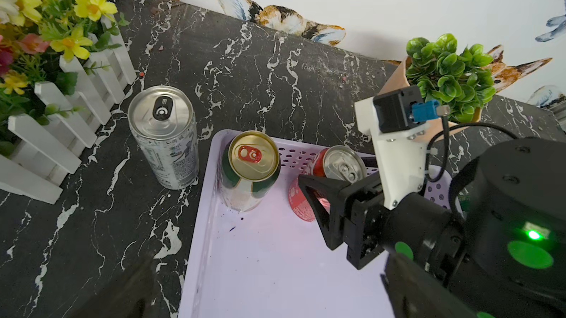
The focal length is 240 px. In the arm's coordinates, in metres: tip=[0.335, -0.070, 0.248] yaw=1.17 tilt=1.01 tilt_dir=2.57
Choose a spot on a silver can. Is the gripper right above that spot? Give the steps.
Silver can: pixel (161, 118)
Spot straight below the gripper: (225, 274)
Offset right in the image ≈ -0.079 m
Offset up in the image ≈ 0.113 m
Image right, in the arm's axes = (cos(yaw), sin(yaw)) = (cos(1.17), sin(1.17)) = (0.390, 0.921)
Image up, in the arm's axes = (-sin(yaw), cos(yaw)) = (-0.921, 0.390)
Move = offset right * image right + offset up * image up = -0.079 * (0.390, 0.921) + 0.113 * (-0.921, 0.390) = (-0.135, -0.029) m
New position = tip + move = (0.335, -0.070) + (-0.135, -0.029) = (0.200, -0.099) m
Length of the move = sqrt((-0.135)^2 + (-0.029)^2) = 0.138 m
Lined up (within 0.02 m)? 0.138 >= 0.02, so no
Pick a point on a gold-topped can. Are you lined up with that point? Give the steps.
Gold-topped can: pixel (249, 169)
Spot straight below the gripper: (225, 274)
Offset right in the image ≈ 0.006 m
Offset up in the image ≈ 0.087 m
Image right, in the arm's axes = (cos(yaw), sin(yaw)) = (cos(1.17), sin(1.17)) = (0.390, 0.921)
Image up, in the arm's axes = (-sin(yaw), cos(yaw)) = (-0.921, 0.390)
Move = offset right * image right + offset up * image up = 0.006 * (0.390, 0.921) + 0.087 * (-0.921, 0.390) = (-0.078, 0.039) m
New position = tip + move = (0.335, -0.070) + (-0.078, 0.039) = (0.257, -0.031) m
Length of the move = sqrt((-0.078)^2 + 0.039^2) = 0.087 m
Lined up (within 0.02 m)? 0.087 >= 0.02, so no
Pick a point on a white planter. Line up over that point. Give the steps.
White planter: pixel (31, 173)
Spot straight below the gripper: (225, 274)
Offset right in the image ≈ -0.208 m
Offset up in the image ≈ 0.083 m
Image right, in the arm's axes = (cos(yaw), sin(yaw)) = (cos(1.17), sin(1.17)) = (0.390, 0.921)
Image up, in the arm's axes = (-sin(yaw), cos(yaw)) = (-0.921, 0.390)
Move = offset right * image right + offset up * image up = -0.208 * (0.390, 0.921) + 0.083 * (-0.921, 0.390) = (-0.158, -0.159) m
New position = tip + move = (0.335, -0.070) + (-0.158, -0.159) = (0.177, -0.229) m
Length of the move = sqrt((-0.158)^2 + (-0.159)^2) = 0.224 m
Lined up before the move (within 0.02 m)? 0.224 >= 0.02, so no
